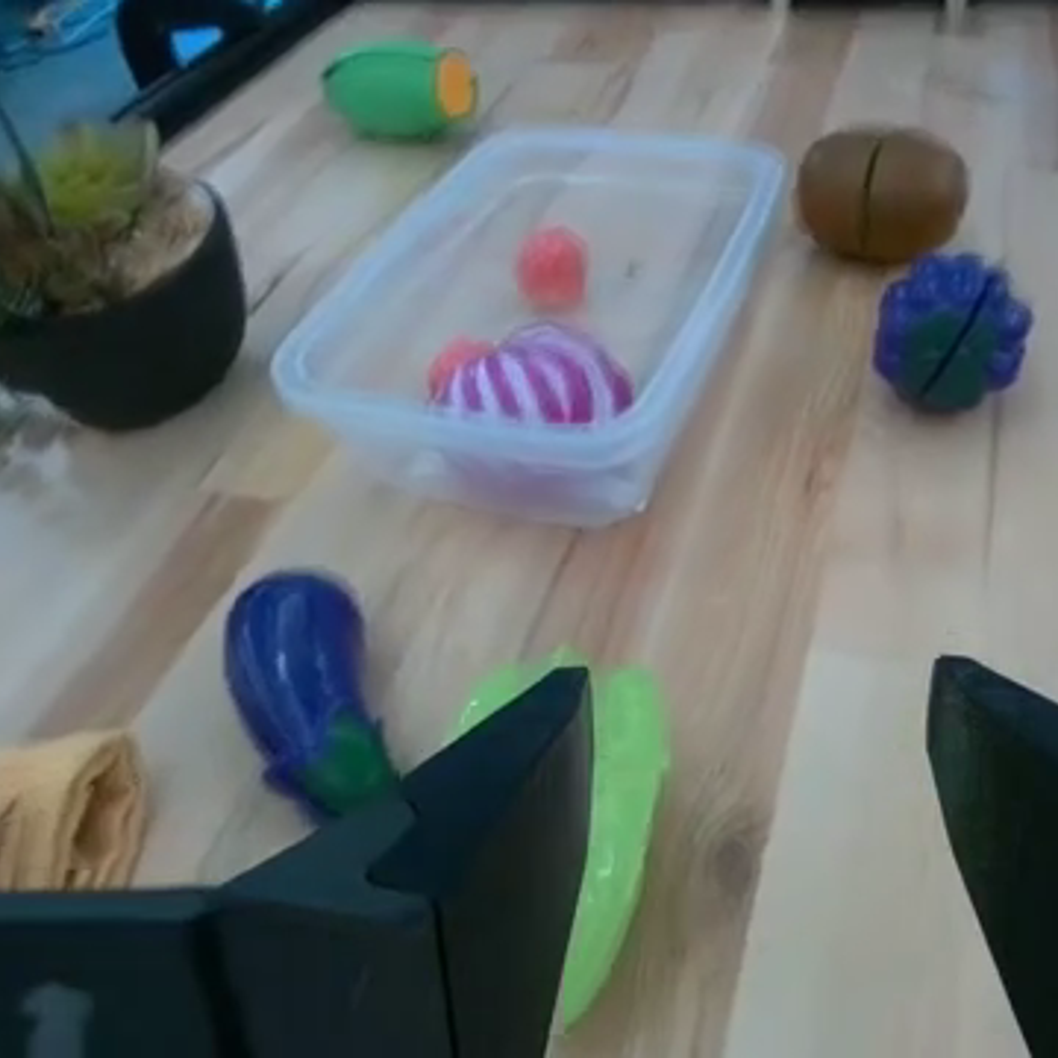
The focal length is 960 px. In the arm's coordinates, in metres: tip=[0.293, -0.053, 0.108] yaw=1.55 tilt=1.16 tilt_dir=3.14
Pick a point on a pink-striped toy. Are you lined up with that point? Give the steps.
Pink-striped toy: at (536, 377)
Going straight down, the gripper lands: below the picture
Offset right in the picture ≈ -0.052 m
Offset up in the picture ≈ 0.169 m
Picture right, in the arm's axes = (cos(yaw), sin(yaw)) = (cos(1.55), sin(1.55)) = (0.021, 1.000)
Picture up, in the arm's axes = (-sin(yaw), cos(yaw)) = (-1.000, 0.021)
Move = offset right × picture right + offset up × picture up = -0.052 × (0.021, 1.000) + 0.169 × (-1.000, 0.021) = (-0.170, -0.048) m
Target = tip + move = (0.293, -0.053) + (-0.170, -0.048) = (0.123, -0.101) m
Distance to move = √((-0.170)² + (-0.048)²) = 0.177 m
Lined up (within 0.02 m)? 0.177 ≥ 0.02, so no
